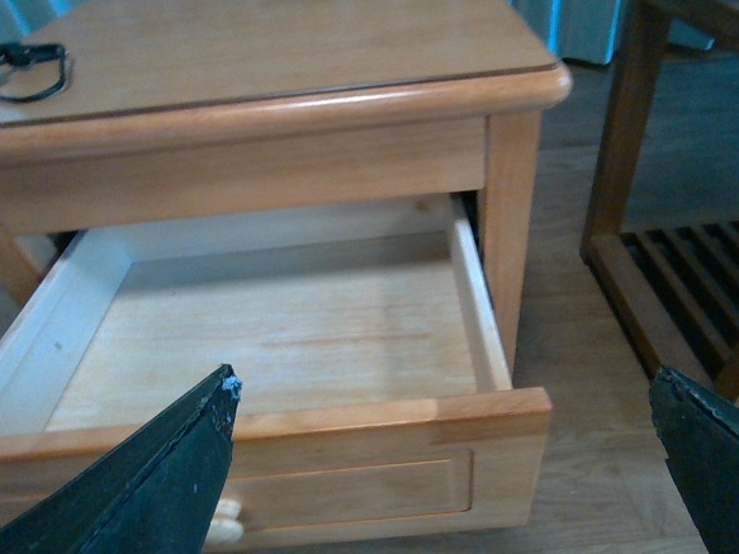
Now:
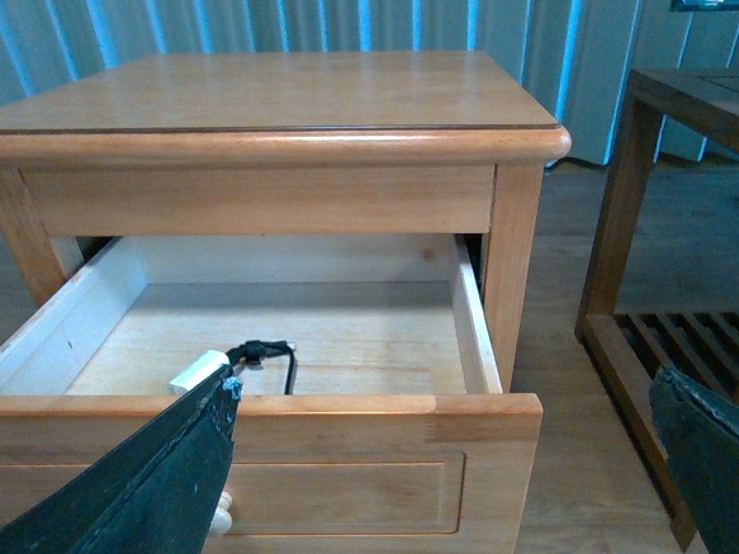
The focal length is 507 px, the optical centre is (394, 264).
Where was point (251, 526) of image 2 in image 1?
[263, 523]
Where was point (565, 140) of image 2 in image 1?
[565, 81]
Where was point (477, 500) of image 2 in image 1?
[487, 485]
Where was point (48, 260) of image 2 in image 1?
[18, 259]
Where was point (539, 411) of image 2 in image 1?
[547, 406]
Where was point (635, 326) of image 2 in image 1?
[642, 244]
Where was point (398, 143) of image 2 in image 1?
[375, 104]
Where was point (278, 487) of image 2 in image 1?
[285, 492]
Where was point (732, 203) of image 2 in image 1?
out of view
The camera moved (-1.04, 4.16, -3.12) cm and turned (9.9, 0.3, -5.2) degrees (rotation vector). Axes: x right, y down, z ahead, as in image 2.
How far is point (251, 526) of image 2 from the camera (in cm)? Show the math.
Same point in image 1: (263, 523)
Lens distortion: small
Without the rotation = (263, 523) rotated by (-9.9, -0.3, 5.2) degrees = (215, 631)
Disparity in y = 631 - 526 = 105 px
Pixels from centre = 631 - 264 = 367 px
Depth = (focal length · move down - pixels from centre · move ahead) / disparity = (507 · 4.16 - 367 · (-3.12)) / 105 = (2109.12 - (-1145.04)) / 105 = 3254.16 / 105 = 31.0 cm
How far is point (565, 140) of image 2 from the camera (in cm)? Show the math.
Same point in image 1: (565, 81)
Lens distortion: small
Without the rotation = (565, 81) rotated by (-9.9, -0.3, 5.2) degrees = (566, 190)
Disparity in y = 190 - 140 = 50 px
Pixels from centre = 190 - 264 = -74 px
Depth = (focal length · move down - pixels from centre · move ahead) / disparity = (507 · 4.16 - (-74) · (-3.12)) / 50 = (2109.12 - 230.88) / 50 = 1878.24 / 50 = 37.6 cm
